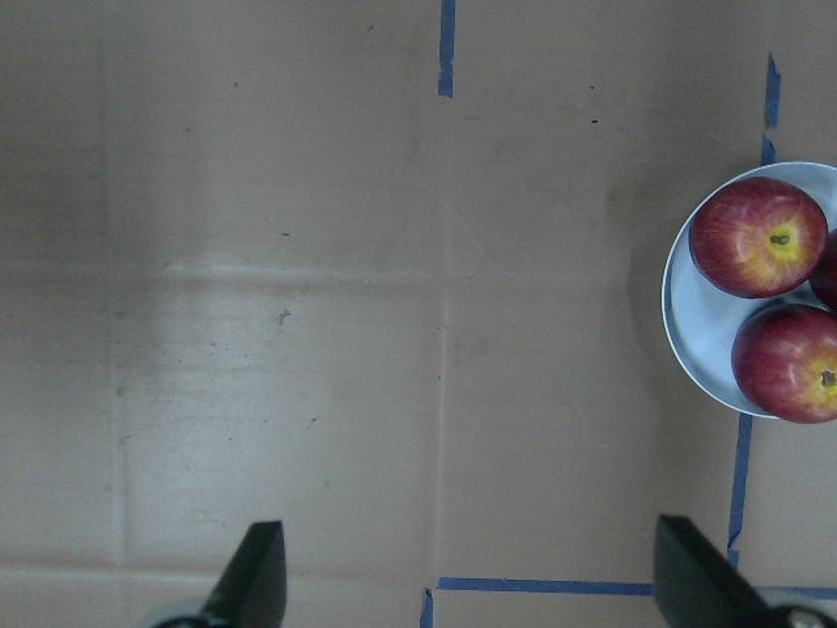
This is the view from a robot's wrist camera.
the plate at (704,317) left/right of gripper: Right.
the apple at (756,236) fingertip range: 311 millimetres.
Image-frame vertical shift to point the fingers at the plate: Up.
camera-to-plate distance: 446 millimetres.
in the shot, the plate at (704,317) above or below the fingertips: Above.
